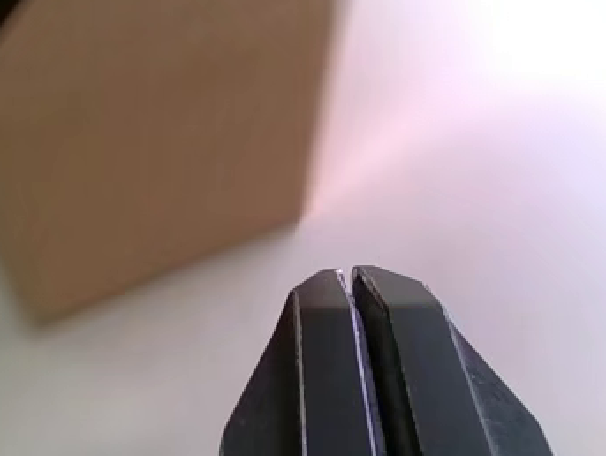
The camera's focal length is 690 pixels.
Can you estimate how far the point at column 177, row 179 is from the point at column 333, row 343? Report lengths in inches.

about 3.0 in

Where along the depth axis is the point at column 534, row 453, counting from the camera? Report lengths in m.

about 0.064 m

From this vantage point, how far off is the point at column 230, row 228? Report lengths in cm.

about 15.7 cm

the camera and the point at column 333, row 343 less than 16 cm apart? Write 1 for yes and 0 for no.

1

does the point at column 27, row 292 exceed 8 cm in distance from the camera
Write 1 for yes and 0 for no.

1

